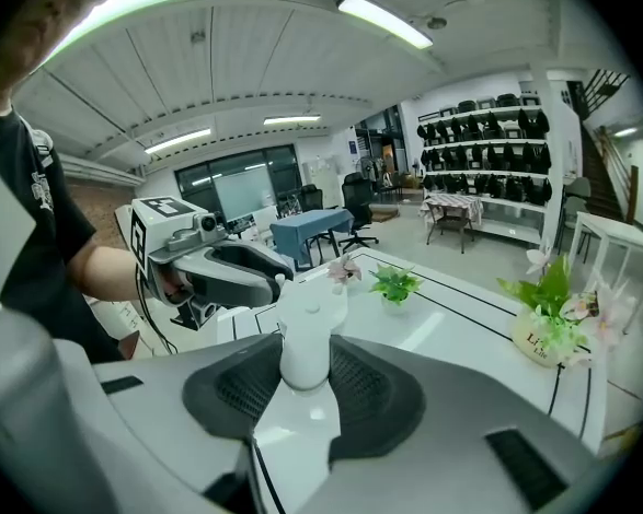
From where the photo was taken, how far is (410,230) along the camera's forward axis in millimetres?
2986

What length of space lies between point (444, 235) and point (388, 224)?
1.260m

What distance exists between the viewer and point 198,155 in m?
3.301

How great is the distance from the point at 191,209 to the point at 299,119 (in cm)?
382.9

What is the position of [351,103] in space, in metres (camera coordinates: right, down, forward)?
(0.736, -3.458, 2.890)

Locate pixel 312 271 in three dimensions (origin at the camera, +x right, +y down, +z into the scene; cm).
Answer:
(-3.1, 5.3, 58.1)

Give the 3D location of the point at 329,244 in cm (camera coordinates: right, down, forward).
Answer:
(14.8, -24.2, 315.1)

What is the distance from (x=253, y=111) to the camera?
2464 mm

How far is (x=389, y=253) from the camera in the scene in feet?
7.699

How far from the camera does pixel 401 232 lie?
297.5cm

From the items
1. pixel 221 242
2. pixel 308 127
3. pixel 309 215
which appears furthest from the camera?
pixel 308 127

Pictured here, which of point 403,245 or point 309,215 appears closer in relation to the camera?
point 309,215

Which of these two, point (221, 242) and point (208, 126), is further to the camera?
point (208, 126)

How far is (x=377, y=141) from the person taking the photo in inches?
209.16

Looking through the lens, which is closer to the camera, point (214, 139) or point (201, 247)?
point (201, 247)

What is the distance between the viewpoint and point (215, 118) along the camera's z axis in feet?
7.279

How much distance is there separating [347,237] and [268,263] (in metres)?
3.087

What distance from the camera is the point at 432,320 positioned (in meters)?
0.296

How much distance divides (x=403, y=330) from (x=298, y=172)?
5576mm

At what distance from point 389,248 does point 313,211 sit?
128.6cm

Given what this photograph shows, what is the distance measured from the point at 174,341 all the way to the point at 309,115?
4547 mm

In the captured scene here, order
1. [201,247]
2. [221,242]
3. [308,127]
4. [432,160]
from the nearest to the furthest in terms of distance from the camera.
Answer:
[201,247], [221,242], [432,160], [308,127]

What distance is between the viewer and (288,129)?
401.5 cm
